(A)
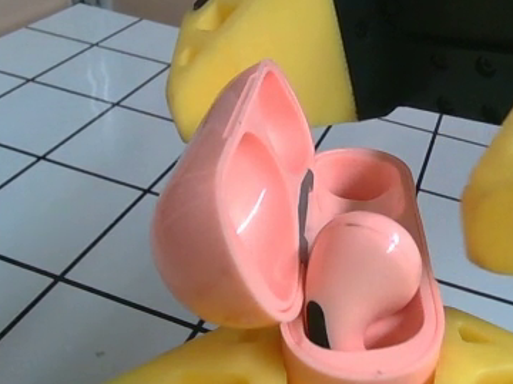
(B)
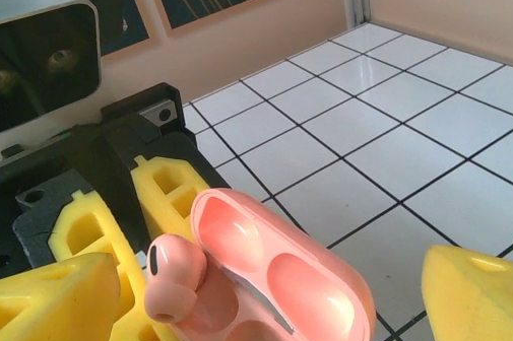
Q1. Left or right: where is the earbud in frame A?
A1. right

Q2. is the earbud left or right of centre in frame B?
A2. left

